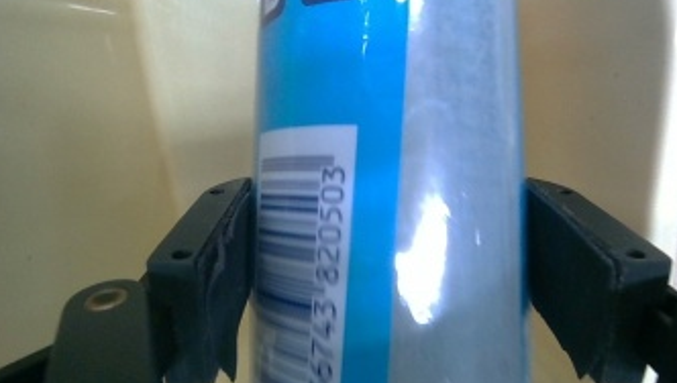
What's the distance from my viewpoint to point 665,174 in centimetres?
About 10.1 centimetres
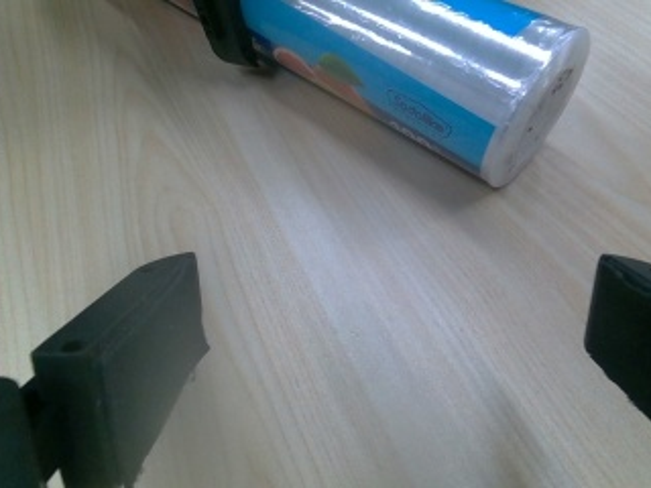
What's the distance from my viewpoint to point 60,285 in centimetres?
About 17.1 centimetres
